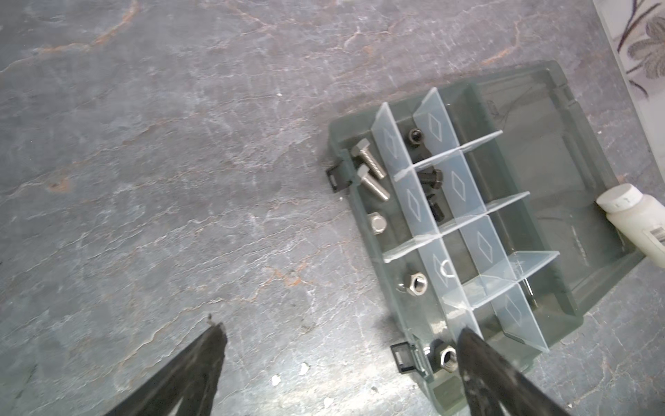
To carry something from the lid at (610, 198) over to the dark threaded screw at (433, 179), which direction in the camera image does the arm travel, right or left?
[a] right [b] left
[b] left
Which side of the gripper, from the camera's view, would a correct description put the lid at (610, 198) on, left or right?
[a] right [b] left
[a] right
If you were aiming the camera, would you swing it right or left to put the dark threaded screw at (433, 179) dead centre?
[a] right [b] left
[a] right
